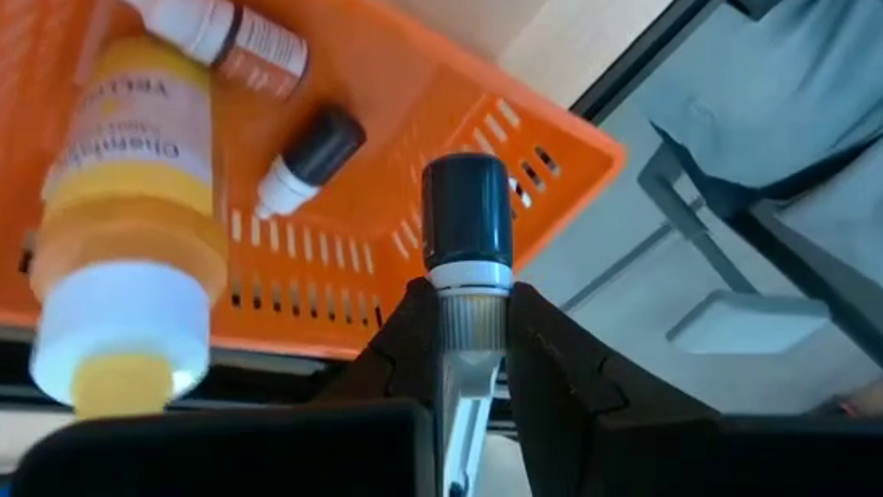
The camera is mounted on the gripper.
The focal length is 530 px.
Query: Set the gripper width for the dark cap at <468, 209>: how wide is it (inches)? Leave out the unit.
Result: 0.7
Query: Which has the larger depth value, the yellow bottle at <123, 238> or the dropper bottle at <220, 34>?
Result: dropper bottle
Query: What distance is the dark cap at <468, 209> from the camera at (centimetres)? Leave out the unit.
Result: 10.4
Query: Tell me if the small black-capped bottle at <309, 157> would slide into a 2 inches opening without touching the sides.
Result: Yes
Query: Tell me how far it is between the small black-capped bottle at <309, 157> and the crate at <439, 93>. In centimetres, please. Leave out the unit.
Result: 5.1
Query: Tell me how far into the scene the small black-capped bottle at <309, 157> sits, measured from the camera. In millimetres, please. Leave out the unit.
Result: 168
